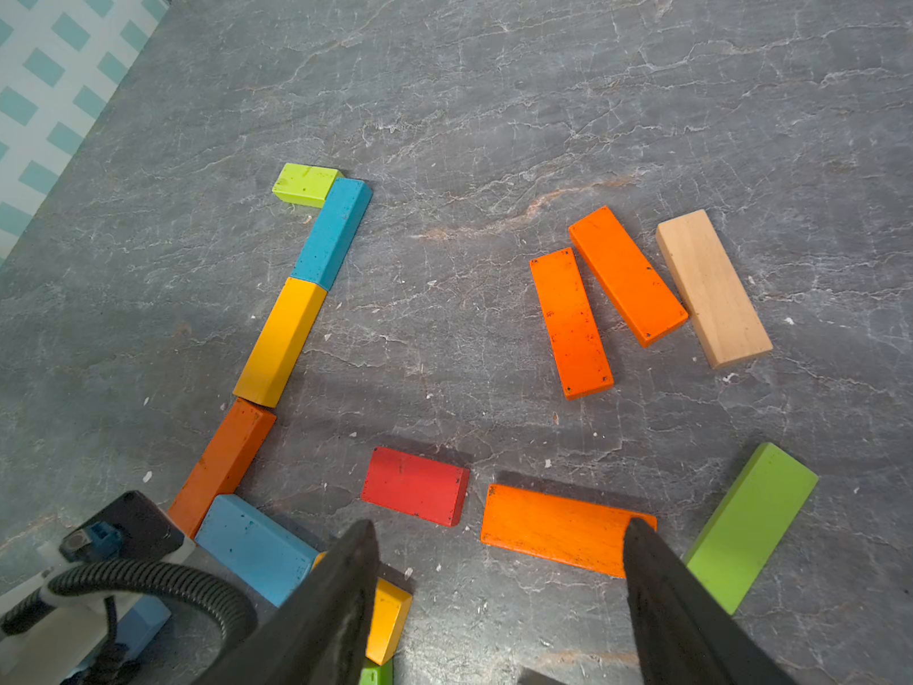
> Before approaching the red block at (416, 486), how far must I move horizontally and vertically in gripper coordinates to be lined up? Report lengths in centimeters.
5.1 centimeters left, 9.0 centimeters down
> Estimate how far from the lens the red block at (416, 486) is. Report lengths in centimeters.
22.7 centimeters
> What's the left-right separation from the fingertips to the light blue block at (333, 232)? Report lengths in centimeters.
13.8 centimeters left
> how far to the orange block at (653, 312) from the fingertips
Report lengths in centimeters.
17.3 centimeters
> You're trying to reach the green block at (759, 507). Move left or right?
Right
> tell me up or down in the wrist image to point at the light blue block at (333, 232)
Up
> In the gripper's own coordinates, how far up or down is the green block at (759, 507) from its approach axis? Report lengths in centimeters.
6.7 centimeters down
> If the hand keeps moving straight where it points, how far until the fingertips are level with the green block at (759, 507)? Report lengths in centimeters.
7.0 centimeters
